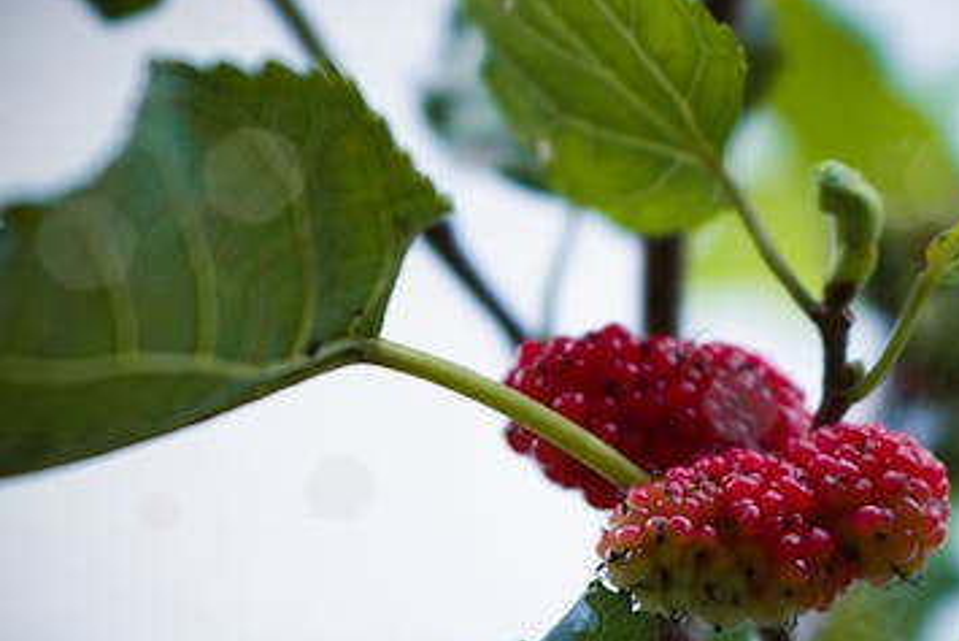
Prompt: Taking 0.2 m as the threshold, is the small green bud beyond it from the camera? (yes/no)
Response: no

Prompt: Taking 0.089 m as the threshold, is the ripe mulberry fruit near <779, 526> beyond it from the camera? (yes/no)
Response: yes

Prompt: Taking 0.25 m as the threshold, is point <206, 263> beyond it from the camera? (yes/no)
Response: no

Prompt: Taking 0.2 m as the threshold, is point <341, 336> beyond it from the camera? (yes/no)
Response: no

